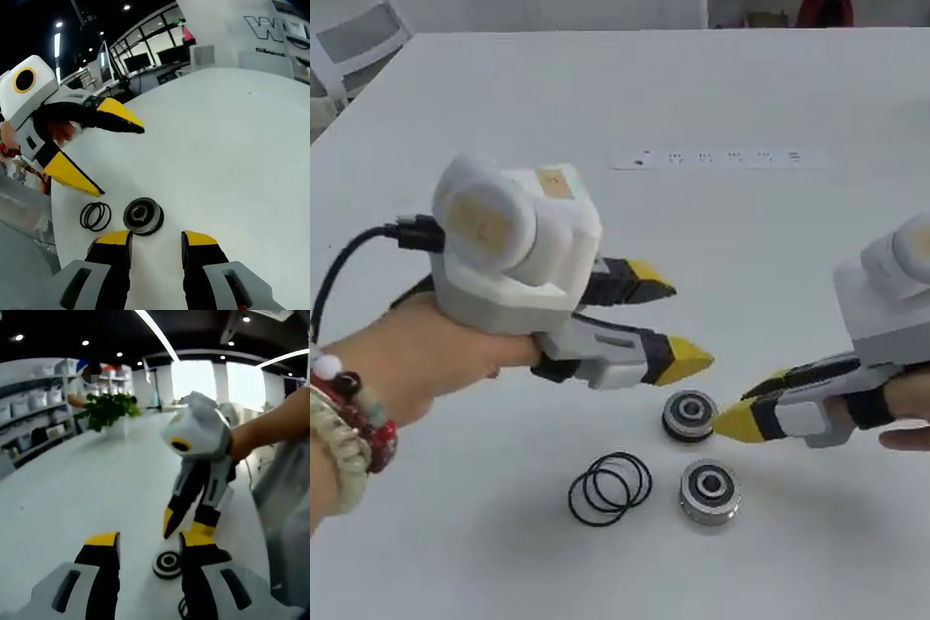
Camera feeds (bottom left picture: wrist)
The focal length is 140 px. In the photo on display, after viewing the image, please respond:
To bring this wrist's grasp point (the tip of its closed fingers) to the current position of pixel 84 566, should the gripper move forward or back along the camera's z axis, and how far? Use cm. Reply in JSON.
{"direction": "back", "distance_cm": 6.2}

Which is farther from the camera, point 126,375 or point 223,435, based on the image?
point 126,375

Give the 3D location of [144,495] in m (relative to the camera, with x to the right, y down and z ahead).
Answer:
(-0.023, 0.067, 0.296)

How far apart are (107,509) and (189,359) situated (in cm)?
550.1

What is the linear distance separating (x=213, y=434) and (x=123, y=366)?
16.153ft

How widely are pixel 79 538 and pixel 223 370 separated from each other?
222.16 inches

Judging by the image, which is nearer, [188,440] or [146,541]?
[188,440]

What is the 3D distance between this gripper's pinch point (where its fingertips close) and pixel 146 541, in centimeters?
9.6

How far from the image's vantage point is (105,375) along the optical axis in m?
2.81

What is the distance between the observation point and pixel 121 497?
11.72 inches

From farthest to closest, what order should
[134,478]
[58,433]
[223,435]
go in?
[58,433] → [134,478] → [223,435]

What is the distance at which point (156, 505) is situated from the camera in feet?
0.87

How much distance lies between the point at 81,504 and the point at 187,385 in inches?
203.13

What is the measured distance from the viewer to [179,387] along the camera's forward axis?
4.37 meters

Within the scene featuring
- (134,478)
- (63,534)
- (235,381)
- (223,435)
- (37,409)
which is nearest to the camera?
(223,435)

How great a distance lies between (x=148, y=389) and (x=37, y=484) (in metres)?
5.01

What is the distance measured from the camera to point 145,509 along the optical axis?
0.840 feet

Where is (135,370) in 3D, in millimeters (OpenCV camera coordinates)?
(-658, -3596, 4279)

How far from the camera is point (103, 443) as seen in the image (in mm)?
729

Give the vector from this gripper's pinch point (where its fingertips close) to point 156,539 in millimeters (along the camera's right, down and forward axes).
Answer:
(8, 55, 79)

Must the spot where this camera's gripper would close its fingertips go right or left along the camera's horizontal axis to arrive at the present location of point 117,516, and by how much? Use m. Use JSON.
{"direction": "left", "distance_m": 0.068}

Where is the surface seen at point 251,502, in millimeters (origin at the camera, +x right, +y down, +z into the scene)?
(205, 77, 231)

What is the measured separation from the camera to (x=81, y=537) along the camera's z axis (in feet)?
0.64

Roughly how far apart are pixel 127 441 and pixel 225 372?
5190mm

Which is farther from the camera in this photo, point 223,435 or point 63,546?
point 63,546

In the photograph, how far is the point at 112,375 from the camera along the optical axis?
2903 mm

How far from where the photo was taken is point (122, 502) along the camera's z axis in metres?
0.28
